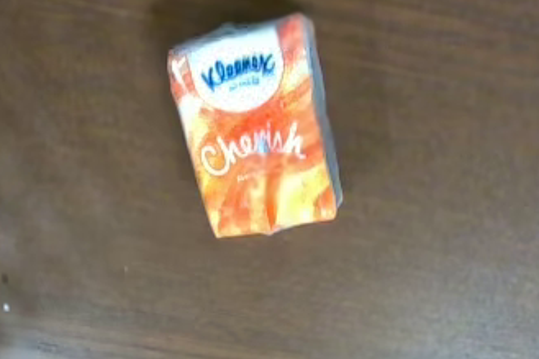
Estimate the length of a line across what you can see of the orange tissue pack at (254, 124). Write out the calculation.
Actual span: about 7.7 cm
Edge pixels: (236, 27), (274, 232)
Span in the image = sqrt((274 - 236)^2 + (232 - 27)^2) = 208 px
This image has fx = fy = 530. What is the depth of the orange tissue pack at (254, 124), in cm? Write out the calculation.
Distance from the camera = focal length * actual span / span in the image = 530 * 7.7 / 208 = 19.6 cm
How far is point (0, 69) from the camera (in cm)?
22.6
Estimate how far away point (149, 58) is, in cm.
21.8
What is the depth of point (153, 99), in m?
0.22
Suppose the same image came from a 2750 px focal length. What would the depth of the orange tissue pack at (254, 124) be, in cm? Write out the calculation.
Distance from the camera = focal length * actual span / span in the image = 2750 * 7.7 / 208 = 101.8 cm
